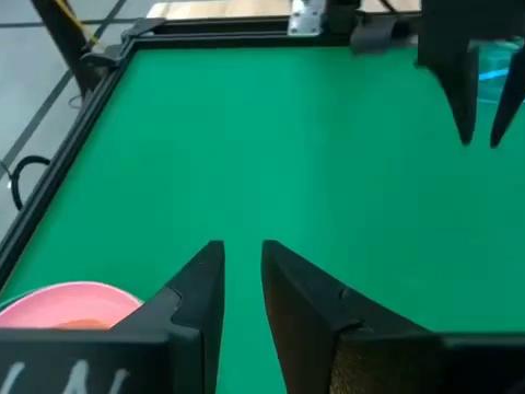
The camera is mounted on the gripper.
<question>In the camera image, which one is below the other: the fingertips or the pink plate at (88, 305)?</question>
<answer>The pink plate at (88, 305).</answer>
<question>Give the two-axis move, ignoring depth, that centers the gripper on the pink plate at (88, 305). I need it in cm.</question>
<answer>Left by 12.6 centimeters, down by 15.0 centimeters.</answer>
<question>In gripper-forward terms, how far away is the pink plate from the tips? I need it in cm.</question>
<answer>18.0 centimeters.</answer>
